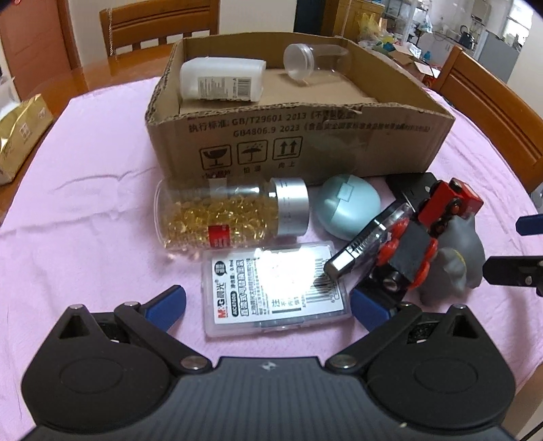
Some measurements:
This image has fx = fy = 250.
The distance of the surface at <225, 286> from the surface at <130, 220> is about nine centimetres.
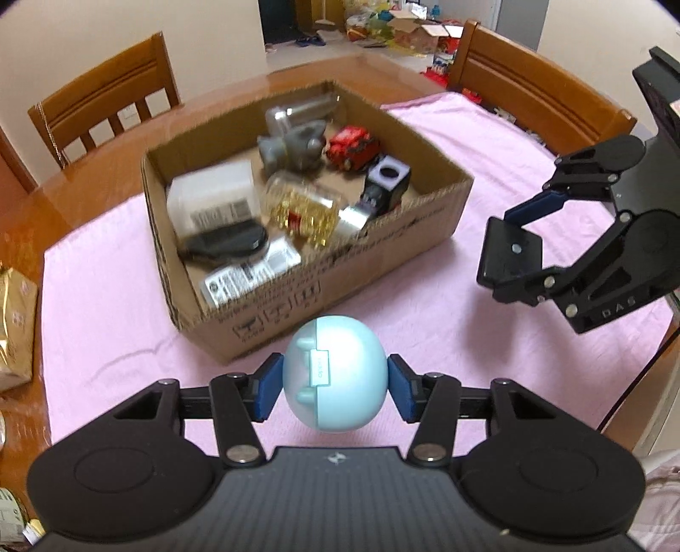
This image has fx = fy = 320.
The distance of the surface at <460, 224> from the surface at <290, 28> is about three hundred ninety-eight centimetres.
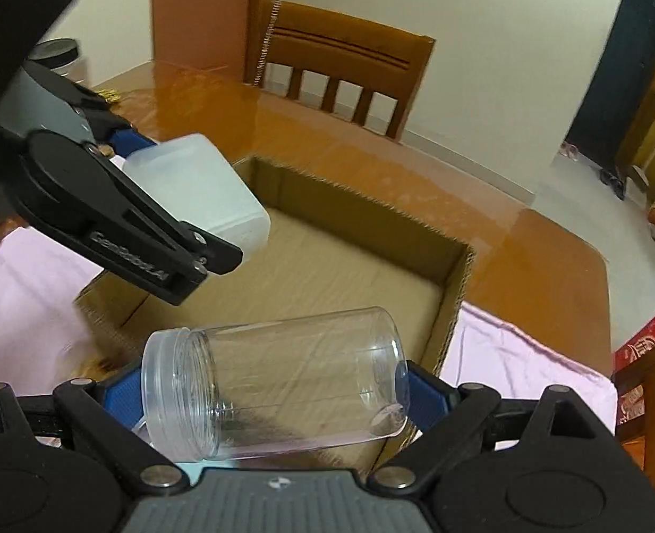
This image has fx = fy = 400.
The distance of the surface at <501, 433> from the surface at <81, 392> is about ten centimetres.
